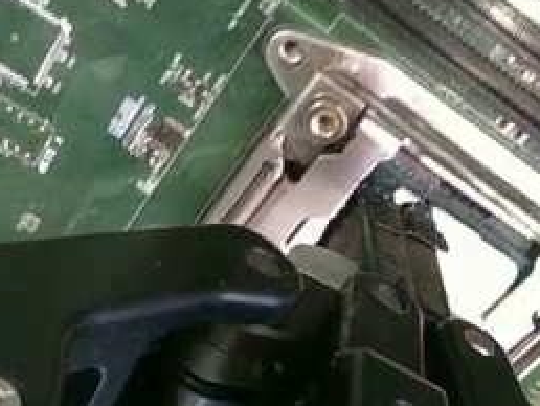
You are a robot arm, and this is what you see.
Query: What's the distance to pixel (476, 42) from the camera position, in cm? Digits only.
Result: 15.8
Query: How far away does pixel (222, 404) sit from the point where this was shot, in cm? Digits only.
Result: 10.7
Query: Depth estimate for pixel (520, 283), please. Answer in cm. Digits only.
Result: 17.7
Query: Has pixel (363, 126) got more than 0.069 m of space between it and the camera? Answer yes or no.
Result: Yes.
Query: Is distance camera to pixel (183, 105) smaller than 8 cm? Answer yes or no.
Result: No.
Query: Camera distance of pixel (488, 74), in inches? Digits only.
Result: 6.3
